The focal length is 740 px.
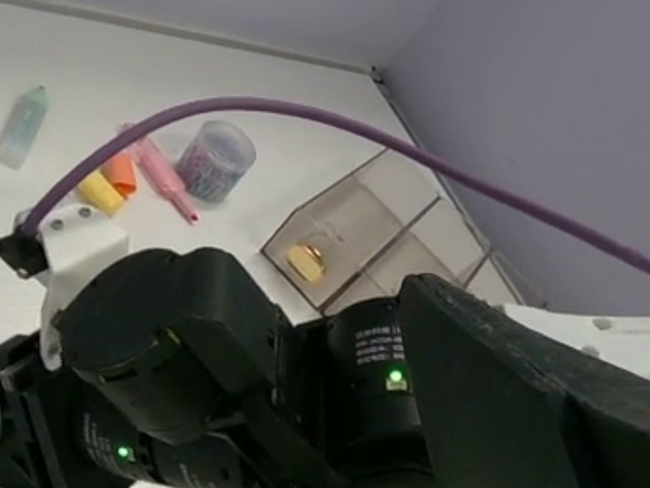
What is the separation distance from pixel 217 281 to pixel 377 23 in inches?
33.10

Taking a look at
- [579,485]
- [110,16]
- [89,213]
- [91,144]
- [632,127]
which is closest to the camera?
[579,485]

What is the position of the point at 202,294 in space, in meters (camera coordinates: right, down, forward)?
(-0.043, 0.018, 0.254)

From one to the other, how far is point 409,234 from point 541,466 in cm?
77.2

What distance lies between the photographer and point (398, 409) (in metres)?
0.277

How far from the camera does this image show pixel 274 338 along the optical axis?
286 millimetres

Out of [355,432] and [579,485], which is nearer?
[579,485]

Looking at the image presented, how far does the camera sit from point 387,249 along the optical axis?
2.658ft

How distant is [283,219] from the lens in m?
0.736

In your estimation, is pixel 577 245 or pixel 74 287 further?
pixel 577 245

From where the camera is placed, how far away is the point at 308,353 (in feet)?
1.043

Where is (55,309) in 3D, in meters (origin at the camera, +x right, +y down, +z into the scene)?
(-0.123, 0.030, 0.326)

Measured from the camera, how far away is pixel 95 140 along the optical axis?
2.100 ft

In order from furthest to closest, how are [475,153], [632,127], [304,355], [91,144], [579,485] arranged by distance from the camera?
[475,153]
[632,127]
[91,144]
[304,355]
[579,485]

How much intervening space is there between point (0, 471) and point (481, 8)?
0.846 metres

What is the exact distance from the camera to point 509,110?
977 mm

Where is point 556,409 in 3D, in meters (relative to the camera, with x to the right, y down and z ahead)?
(0.025, 0.018, 0.085)

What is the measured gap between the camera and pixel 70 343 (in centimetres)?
26.5

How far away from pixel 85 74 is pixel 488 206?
54.5 centimetres

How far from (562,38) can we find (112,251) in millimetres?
743

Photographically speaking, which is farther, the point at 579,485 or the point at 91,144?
the point at 91,144

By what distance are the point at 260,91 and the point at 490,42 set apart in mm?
332

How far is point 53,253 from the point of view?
1.057 ft
